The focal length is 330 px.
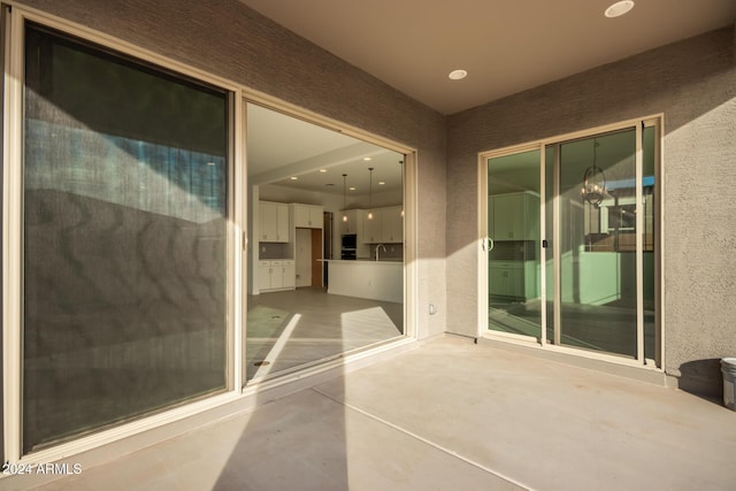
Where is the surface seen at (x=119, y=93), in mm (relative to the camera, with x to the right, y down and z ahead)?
(-1361, -830, 1828)

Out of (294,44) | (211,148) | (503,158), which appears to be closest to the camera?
(211,148)

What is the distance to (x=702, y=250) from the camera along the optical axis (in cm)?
258

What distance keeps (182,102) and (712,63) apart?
3860mm

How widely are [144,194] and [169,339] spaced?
0.86 meters

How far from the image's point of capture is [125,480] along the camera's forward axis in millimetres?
1597

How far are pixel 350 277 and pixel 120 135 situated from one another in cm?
645

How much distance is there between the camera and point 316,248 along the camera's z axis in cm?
1029

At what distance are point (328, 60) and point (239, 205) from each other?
1.54m

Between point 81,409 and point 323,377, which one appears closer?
point 81,409

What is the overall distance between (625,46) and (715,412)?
112 inches

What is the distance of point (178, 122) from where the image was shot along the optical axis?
2.05 meters

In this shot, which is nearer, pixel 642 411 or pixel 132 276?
pixel 132 276

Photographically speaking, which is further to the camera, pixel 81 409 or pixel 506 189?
pixel 506 189

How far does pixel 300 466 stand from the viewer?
1.70 meters

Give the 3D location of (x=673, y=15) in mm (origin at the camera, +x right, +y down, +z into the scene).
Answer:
(2190, -1650, 2398)

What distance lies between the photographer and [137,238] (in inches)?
73.8

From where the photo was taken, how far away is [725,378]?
2.37 meters

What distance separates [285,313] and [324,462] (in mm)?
4110

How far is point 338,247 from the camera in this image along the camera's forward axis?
1070 centimetres

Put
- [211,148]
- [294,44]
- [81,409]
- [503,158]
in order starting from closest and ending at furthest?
1. [81,409]
2. [211,148]
3. [294,44]
4. [503,158]

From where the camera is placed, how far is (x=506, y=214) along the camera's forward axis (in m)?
4.12

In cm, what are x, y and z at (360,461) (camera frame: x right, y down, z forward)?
(-4, 112, 174)
